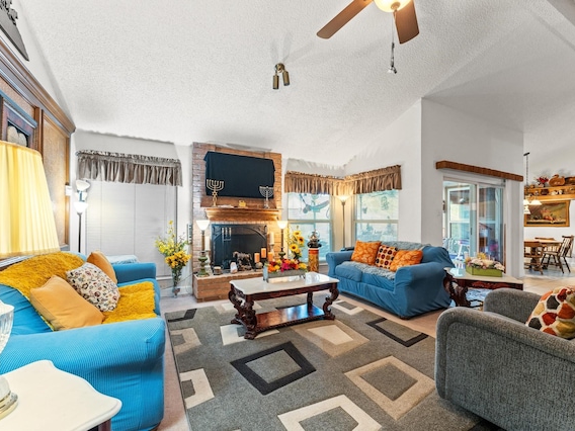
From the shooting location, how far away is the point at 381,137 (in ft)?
16.6

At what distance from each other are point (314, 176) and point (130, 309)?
161 inches

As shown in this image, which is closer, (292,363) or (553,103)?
(292,363)

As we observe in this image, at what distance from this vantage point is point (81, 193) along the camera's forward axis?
3.43 metres

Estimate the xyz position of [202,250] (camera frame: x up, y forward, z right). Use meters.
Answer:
(-0.57, 4.34, -1.37)

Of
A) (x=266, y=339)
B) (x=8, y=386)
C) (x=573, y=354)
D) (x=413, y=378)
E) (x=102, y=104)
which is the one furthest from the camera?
(x=102, y=104)

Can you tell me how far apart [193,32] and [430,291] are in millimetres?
3927

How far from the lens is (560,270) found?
6180 mm

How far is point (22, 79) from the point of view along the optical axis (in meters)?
2.26

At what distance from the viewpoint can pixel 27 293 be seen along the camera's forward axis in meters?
1.58

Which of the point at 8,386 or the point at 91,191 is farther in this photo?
the point at 91,191

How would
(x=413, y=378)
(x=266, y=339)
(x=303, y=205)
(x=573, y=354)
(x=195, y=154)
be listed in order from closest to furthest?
(x=573, y=354) < (x=413, y=378) < (x=266, y=339) < (x=195, y=154) < (x=303, y=205)

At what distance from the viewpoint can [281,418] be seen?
1.60 meters

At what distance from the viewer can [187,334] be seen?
2.77 metres

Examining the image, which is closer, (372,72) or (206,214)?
(372,72)

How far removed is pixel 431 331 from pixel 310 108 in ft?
10.9

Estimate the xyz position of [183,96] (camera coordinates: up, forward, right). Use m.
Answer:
(1.55, 3.50, -1.35)

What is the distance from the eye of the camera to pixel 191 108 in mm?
3705

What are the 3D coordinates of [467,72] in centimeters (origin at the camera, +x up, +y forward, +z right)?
(209, 390, 262)

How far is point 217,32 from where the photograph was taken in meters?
2.75

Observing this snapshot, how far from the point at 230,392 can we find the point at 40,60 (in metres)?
3.52

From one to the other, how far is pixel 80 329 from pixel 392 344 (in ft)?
7.97

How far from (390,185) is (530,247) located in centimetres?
414
